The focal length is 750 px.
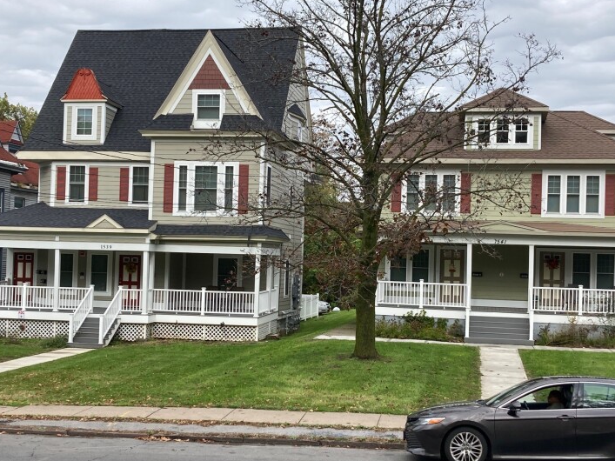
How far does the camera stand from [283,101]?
30.1 meters

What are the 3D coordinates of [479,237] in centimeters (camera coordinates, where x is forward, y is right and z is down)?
(2637, 607, 26)

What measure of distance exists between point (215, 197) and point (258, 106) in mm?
3973

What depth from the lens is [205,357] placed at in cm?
2321

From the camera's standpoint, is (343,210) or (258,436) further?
(343,210)

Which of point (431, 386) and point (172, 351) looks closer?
point (431, 386)

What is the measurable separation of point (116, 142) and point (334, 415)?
62.7ft

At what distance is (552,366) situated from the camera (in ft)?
67.4

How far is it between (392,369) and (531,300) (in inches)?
347

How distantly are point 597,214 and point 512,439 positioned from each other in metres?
18.3

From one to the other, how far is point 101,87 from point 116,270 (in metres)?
7.65

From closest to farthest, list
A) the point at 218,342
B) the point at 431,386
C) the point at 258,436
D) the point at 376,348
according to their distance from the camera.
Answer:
1. the point at 258,436
2. the point at 431,386
3. the point at 376,348
4. the point at 218,342

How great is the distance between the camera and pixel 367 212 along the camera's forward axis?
19.6 m

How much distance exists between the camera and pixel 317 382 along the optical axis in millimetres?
18022

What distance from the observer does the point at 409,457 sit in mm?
12367

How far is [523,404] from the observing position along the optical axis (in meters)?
11.7

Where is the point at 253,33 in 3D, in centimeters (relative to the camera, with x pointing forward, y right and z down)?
(2182, -158, -576)

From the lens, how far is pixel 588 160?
27.2 m

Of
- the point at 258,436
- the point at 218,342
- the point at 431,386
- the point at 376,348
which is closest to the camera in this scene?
the point at 258,436

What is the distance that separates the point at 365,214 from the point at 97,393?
801 cm

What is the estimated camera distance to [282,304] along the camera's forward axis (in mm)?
32439

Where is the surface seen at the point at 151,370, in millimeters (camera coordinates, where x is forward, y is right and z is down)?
(20631, -4284, 3864)

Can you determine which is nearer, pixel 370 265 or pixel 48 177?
pixel 370 265
